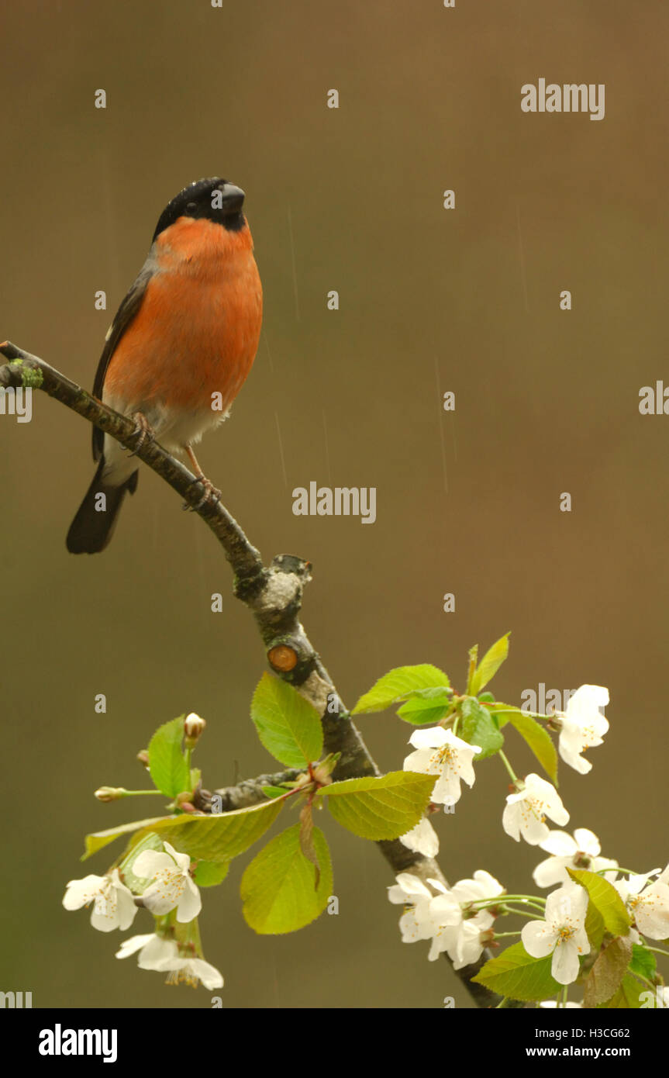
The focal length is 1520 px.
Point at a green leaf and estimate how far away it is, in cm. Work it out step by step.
Pixel: (218, 831)
Edges: (143, 837), (274, 820)
Size in pixels = √((274 − 143)² + (837 − 820)²) = 132 px
Real size ≈ 4.8 cm
Depth = focal length × real size / size in pixels = 1520 × 4.8 / 132 = 55.3 cm
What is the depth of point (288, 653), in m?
0.65
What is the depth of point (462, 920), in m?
0.59
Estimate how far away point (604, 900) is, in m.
0.55
